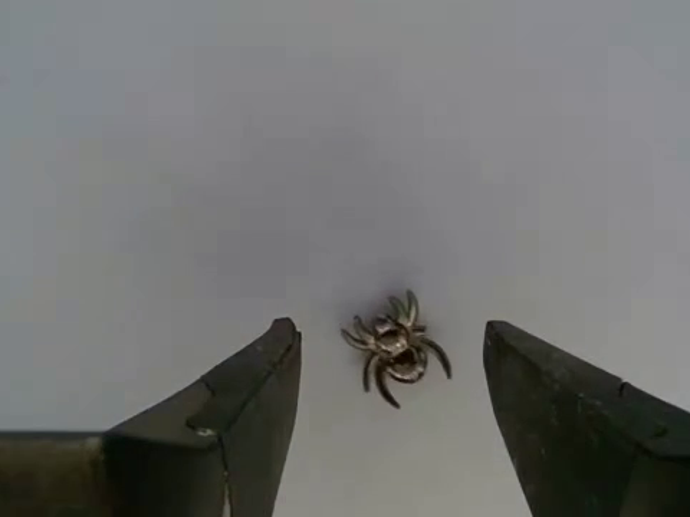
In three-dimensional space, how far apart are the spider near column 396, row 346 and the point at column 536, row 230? 5.3 centimetres
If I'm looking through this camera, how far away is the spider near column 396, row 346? 13.6 centimetres
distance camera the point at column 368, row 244 13.0 centimetres
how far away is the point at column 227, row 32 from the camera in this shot 11.2 centimetres
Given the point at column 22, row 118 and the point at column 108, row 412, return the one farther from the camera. The point at column 108, row 412
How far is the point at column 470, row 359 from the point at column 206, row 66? 11.1 centimetres
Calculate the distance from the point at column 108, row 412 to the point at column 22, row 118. 8.2 centimetres
